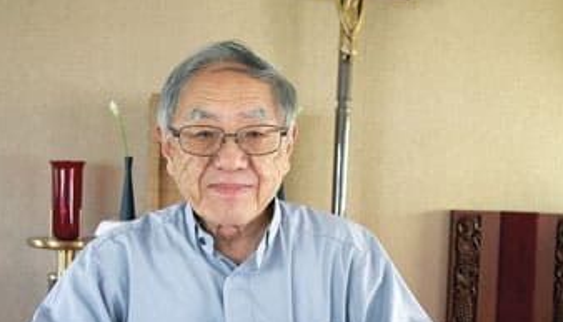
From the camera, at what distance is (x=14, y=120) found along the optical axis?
8.59 feet

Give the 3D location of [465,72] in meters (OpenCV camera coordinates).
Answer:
(0.91, -0.43, 3.17)

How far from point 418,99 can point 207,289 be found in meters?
2.18

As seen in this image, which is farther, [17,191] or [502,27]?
[502,27]

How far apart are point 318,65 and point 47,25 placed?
1.31 m

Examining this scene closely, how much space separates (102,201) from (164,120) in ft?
5.35

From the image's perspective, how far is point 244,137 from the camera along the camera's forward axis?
1.19 metres

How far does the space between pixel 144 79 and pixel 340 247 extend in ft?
5.88

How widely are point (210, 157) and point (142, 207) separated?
168 cm

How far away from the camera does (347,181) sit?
9.81ft

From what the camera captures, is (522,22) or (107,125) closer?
(107,125)

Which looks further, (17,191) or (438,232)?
(438,232)

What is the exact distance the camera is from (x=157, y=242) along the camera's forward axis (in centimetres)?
120

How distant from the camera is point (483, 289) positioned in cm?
301

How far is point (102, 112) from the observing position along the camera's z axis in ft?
8.91

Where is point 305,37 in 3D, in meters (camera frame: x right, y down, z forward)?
(0.10, -0.60, 2.99)

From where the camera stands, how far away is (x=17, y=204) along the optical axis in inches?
103

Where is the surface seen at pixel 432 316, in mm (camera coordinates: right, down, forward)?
(748, 787, 3048)

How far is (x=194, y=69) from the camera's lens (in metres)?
1.20

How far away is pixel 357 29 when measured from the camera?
9.09ft

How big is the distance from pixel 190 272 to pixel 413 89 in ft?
7.16
